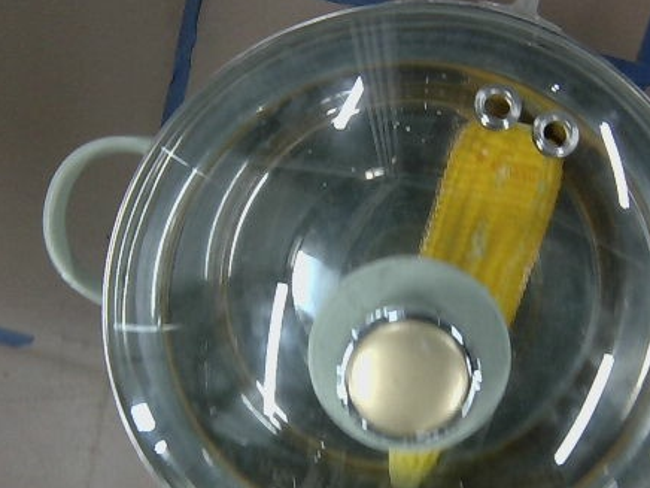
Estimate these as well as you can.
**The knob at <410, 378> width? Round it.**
About 0.07 meters across.

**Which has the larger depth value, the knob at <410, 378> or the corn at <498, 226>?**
It's the corn.

